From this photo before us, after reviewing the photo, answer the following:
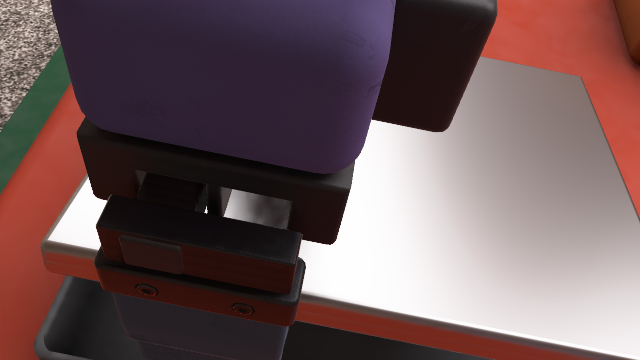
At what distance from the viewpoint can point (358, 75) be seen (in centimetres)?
8.8

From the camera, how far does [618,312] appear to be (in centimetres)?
20.2

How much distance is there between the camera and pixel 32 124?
123.7cm

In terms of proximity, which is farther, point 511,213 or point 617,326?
point 511,213

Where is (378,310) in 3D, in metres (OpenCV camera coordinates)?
(0.019, 0.042, 0.188)

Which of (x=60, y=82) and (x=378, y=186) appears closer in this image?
(x=378, y=186)

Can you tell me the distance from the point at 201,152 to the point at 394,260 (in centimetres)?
11.1

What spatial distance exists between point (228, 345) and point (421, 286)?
81 mm

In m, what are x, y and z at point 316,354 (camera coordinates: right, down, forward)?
(-0.002, 0.079, 0.265)

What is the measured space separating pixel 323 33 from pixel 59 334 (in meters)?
0.20

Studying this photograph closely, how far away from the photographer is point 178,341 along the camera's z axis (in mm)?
142

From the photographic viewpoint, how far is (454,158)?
25.4cm

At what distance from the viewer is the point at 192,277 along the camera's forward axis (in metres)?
0.12

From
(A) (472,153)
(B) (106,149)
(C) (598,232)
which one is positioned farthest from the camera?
(A) (472,153)

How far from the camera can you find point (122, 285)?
12.0cm

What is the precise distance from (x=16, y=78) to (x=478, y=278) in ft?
4.50

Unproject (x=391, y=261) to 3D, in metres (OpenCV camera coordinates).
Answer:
(0.025, 0.028, 0.204)

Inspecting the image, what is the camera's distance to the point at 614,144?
1.252 feet

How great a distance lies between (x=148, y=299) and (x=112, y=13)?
6.3cm

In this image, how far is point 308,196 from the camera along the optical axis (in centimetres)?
11.2

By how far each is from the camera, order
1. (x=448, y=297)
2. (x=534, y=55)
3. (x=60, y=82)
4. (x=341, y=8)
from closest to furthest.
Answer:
1. (x=341, y=8)
2. (x=448, y=297)
3. (x=534, y=55)
4. (x=60, y=82)

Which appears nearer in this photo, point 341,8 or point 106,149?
point 341,8

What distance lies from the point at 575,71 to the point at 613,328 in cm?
27.5
